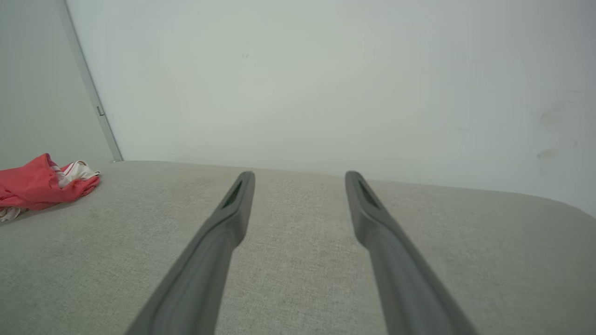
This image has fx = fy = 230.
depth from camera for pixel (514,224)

The camera depth at pixel (514,224) is 316 millimetres.

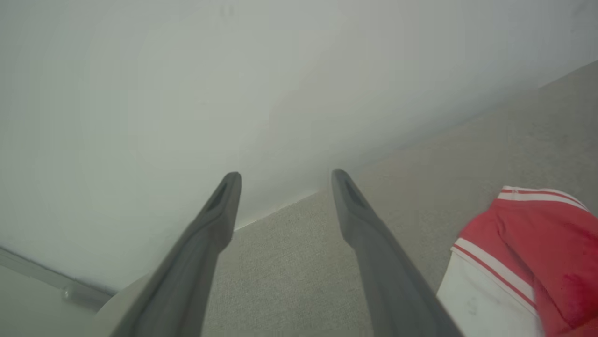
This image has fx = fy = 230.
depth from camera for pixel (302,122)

The camera depth at pixel (302,122) is 457 millimetres.

